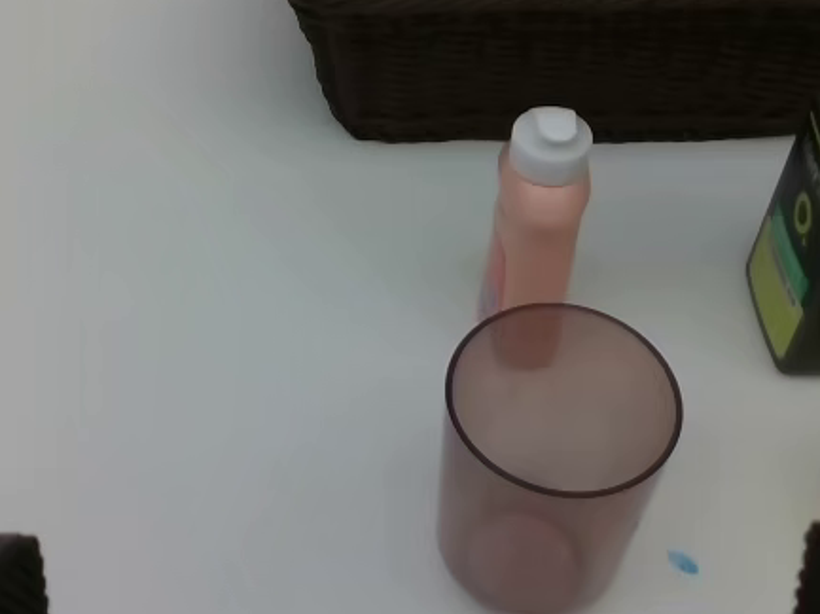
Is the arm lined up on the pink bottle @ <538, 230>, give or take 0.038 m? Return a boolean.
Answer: False
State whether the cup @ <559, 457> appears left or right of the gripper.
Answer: Right
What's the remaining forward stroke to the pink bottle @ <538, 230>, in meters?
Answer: Approximately 0.275 m
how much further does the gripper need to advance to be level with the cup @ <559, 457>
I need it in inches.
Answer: Approximately 8.8 in
